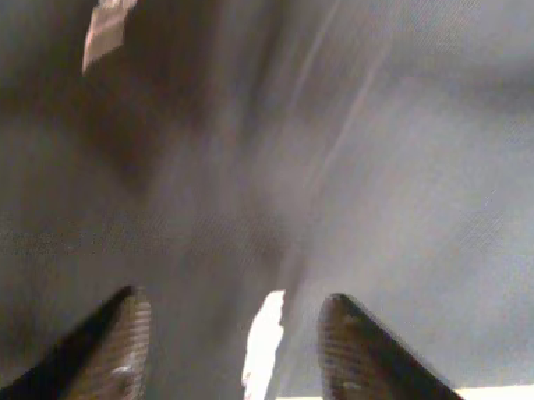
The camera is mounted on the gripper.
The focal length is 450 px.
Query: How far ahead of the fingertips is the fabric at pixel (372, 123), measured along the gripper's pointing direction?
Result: 6.6 cm
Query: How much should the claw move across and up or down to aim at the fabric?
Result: Right 4.5 cm; up 1.5 cm
